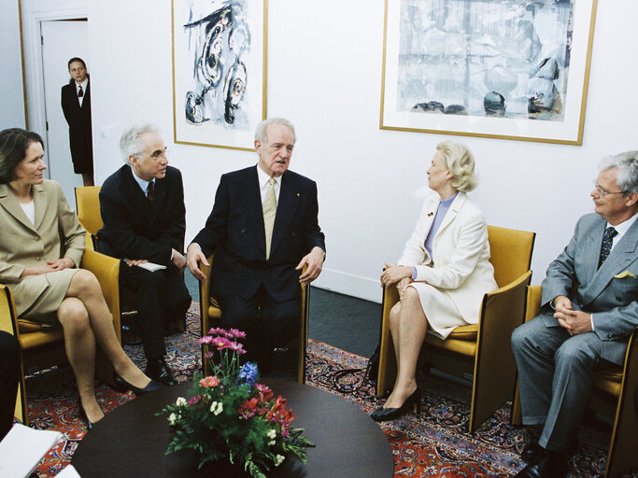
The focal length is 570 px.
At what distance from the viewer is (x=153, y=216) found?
136 inches

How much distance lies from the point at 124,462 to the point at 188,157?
4581mm

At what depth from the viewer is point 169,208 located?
140 inches

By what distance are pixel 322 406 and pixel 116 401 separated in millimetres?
1402

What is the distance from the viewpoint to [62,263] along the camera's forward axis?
3.04 m

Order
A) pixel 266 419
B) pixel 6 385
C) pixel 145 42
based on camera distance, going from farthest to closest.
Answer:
1. pixel 145 42
2. pixel 6 385
3. pixel 266 419

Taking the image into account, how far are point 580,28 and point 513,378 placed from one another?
2.14 meters

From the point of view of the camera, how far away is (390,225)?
15.1ft

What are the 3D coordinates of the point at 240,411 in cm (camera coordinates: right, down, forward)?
(-24, 52, 174)

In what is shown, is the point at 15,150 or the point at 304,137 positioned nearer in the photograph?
the point at 15,150

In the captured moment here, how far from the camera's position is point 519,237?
3.12 m

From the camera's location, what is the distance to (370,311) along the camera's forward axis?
457 centimetres

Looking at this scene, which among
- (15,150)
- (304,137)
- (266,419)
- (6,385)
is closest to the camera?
(266,419)

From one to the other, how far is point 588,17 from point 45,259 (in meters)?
3.43

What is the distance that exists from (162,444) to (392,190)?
305cm

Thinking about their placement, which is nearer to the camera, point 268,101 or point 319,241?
point 319,241

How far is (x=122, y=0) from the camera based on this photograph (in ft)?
20.5

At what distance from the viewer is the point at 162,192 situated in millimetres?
3501

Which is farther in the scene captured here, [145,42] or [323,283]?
[145,42]

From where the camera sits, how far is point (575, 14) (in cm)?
351

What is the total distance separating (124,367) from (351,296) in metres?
2.32

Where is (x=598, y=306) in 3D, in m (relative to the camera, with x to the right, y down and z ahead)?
(1.30, 0.31, 2.68)

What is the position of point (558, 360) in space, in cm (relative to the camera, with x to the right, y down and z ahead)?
(106, 54, 255)
